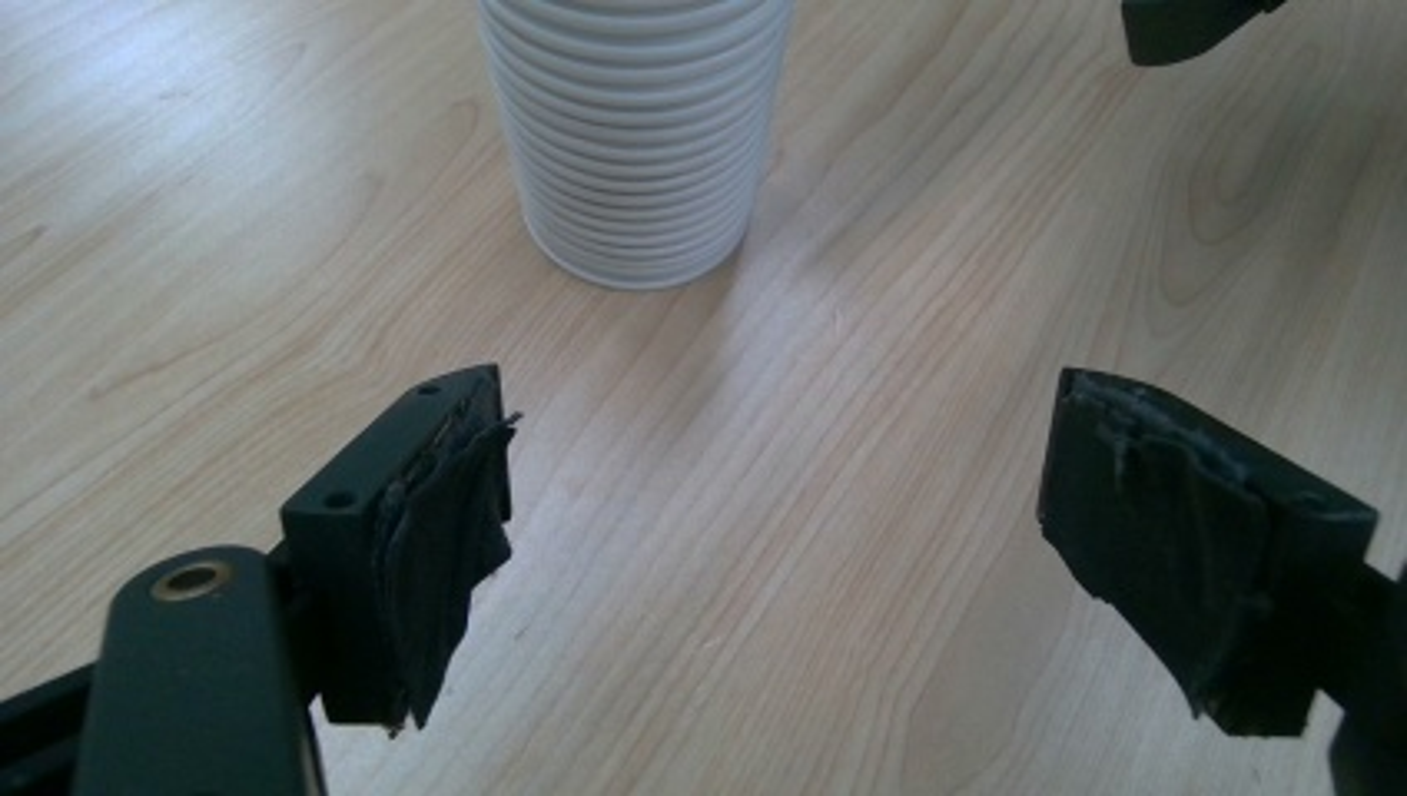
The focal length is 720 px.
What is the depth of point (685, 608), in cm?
17.5
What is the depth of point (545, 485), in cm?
18.6
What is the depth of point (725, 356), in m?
0.20
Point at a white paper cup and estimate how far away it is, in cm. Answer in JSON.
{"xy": [632, 77], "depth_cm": 14.6}
